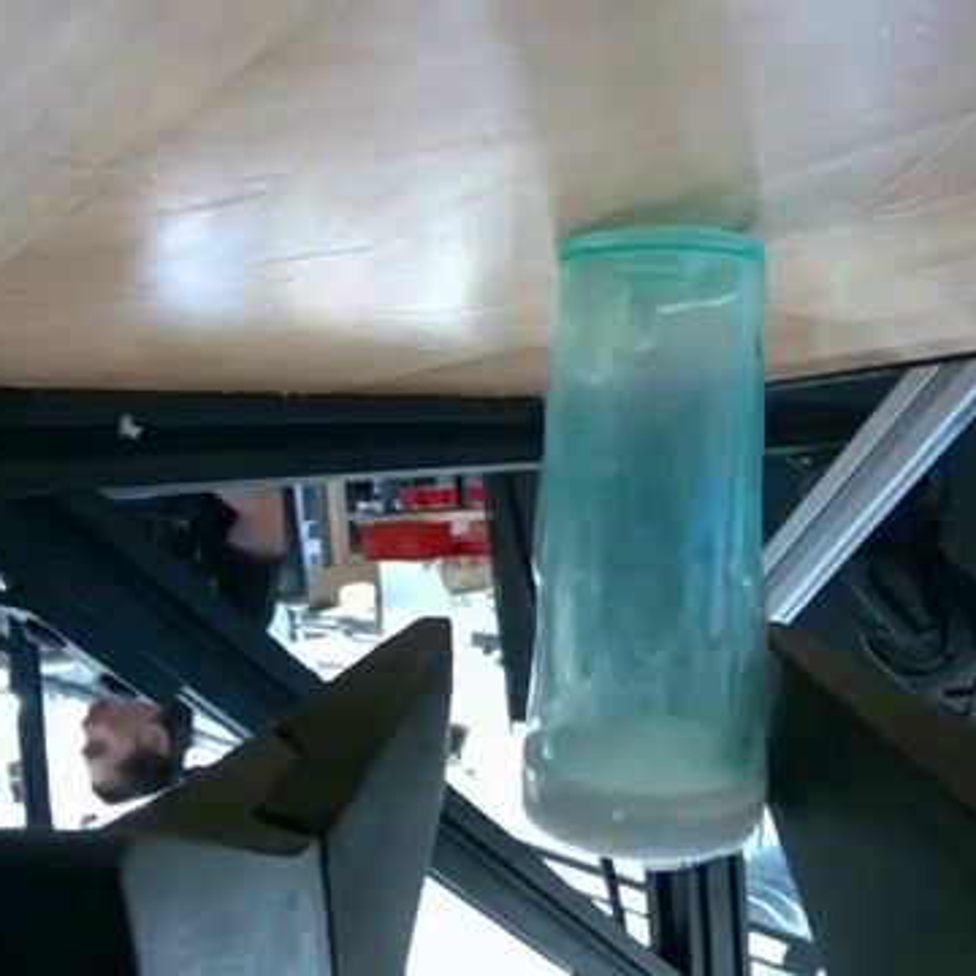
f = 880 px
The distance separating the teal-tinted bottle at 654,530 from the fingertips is 3cm.
